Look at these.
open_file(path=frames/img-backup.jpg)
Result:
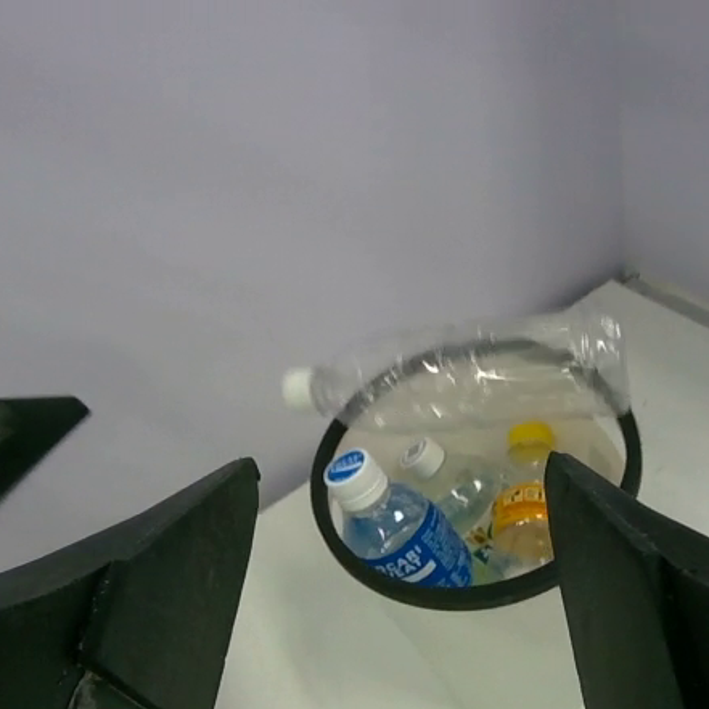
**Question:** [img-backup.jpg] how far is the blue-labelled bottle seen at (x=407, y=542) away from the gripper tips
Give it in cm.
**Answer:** 21.4

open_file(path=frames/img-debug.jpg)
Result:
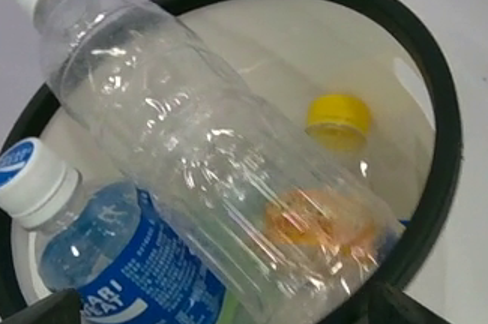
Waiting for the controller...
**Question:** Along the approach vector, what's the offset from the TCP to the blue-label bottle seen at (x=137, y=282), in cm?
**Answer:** 5.5

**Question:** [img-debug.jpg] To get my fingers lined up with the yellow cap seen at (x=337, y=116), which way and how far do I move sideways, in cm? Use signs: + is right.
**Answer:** 5.2

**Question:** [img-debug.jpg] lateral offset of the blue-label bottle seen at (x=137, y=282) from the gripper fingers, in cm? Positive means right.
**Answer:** -3.8

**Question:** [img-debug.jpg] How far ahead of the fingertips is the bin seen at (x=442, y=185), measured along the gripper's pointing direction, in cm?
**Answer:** 4.7

